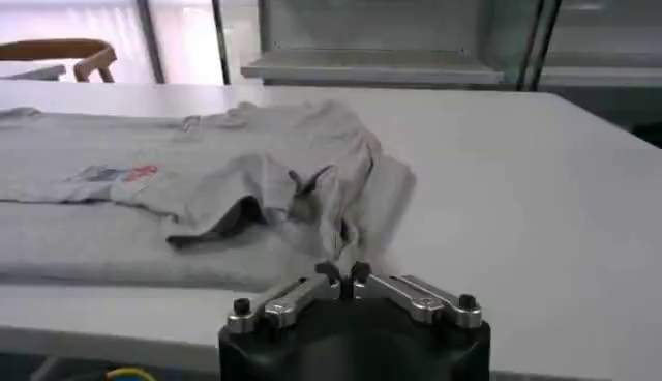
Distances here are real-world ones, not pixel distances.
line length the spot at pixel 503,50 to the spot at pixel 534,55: 0.19 metres
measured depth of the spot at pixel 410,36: 1.42 metres
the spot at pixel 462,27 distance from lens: 1.39 metres
